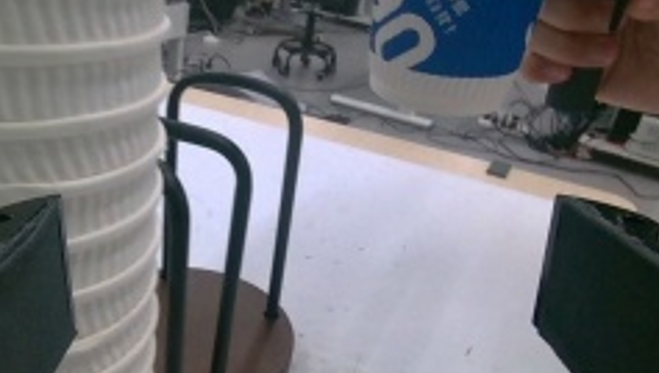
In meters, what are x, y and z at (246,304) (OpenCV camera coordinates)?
(-0.046, 0.064, 0.322)

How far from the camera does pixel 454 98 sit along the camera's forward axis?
0.250 metres

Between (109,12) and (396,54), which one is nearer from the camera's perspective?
(109,12)

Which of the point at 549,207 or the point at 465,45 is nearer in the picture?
the point at 465,45

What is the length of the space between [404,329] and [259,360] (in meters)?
0.098

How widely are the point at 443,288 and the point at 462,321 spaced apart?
3.5 centimetres

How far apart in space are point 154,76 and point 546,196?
528mm

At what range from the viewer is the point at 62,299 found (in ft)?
0.303

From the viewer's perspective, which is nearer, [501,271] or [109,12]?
[109,12]

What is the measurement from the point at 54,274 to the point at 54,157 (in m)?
0.041

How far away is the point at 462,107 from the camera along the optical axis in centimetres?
25.2

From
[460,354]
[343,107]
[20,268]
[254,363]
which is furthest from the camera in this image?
[343,107]

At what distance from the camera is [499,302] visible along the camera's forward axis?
1.299 ft

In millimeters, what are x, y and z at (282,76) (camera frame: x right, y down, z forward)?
(-265, -590, 3299)

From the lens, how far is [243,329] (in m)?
0.303

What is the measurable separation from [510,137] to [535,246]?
273.3 cm

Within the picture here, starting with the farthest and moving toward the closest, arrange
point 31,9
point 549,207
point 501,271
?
point 549,207 > point 501,271 > point 31,9

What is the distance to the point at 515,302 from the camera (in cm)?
40.0

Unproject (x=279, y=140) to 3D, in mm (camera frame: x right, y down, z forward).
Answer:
(-51, -44, 594)

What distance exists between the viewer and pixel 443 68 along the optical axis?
0.797 ft

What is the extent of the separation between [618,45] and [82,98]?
270 mm

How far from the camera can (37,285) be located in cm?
8.3

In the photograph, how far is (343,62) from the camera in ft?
12.415
